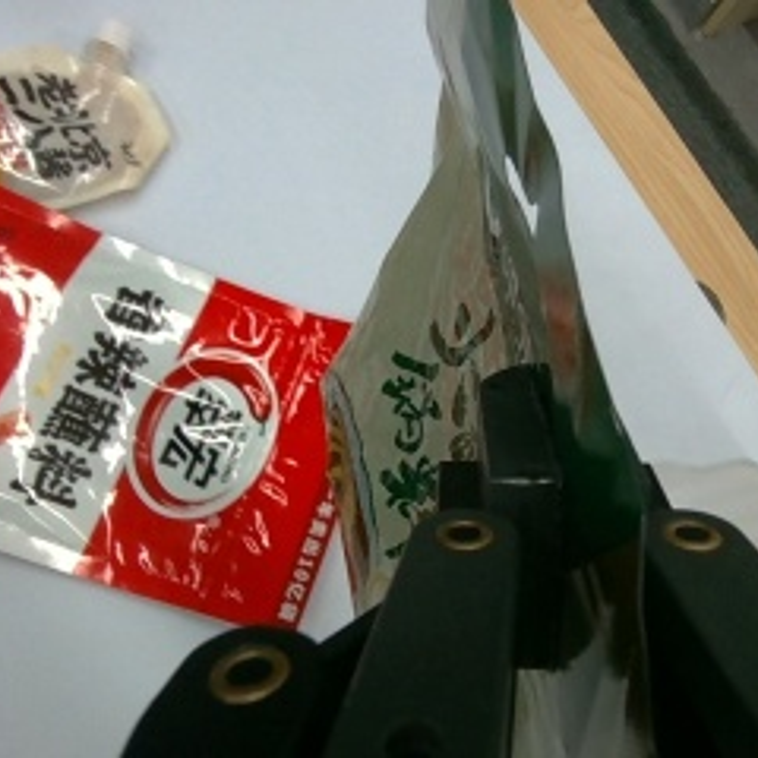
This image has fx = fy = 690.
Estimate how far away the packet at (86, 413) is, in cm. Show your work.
Actual span ≈ 15.3 cm
Opposite edges: (39, 564), (138, 251)
Span in pixels = √((138 - 39)² + (564 - 251)²) = 328 px
Depth = focal length × actual span / span in pixels = 690 × 15.3 / 328 = 32.2 cm
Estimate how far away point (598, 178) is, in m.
0.47
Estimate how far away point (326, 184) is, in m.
0.40
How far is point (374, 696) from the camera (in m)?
0.05
